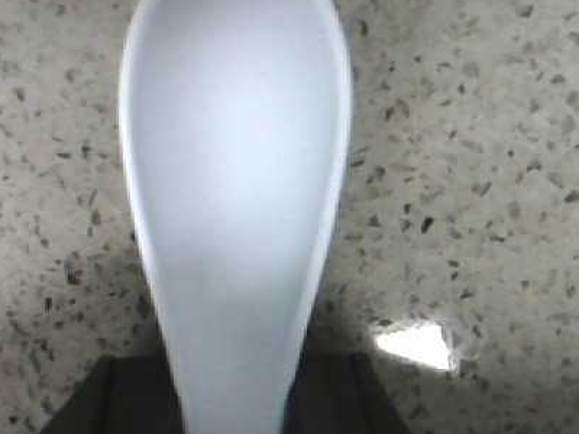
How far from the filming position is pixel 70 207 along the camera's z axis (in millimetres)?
126

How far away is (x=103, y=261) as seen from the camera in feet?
0.41

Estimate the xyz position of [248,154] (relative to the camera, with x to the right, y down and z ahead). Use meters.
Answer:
(-0.007, -0.010, 0.118)

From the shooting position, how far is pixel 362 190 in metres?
0.13

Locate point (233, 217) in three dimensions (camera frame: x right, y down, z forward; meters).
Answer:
(-0.009, 0.000, 0.118)

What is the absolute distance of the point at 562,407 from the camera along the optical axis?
0.442 ft

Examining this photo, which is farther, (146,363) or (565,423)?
(565,423)

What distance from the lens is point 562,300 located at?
5.27 inches

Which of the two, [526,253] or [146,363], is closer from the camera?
[146,363]

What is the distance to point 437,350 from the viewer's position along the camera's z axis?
5.23 inches

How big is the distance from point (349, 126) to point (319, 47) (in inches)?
0.55

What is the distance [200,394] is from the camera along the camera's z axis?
0.11m

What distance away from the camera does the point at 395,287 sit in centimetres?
13.2

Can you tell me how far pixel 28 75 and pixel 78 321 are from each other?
0.05 m

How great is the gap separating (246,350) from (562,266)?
6.1 centimetres

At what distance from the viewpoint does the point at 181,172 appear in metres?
0.12

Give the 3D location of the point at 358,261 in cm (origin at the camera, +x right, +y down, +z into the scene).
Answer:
(1.3, 0.8, 13.2)

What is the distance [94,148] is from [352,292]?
54mm

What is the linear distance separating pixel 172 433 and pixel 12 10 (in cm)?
8.0

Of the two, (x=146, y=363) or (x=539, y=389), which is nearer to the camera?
(x=146, y=363)

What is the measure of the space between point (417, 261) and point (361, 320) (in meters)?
0.01
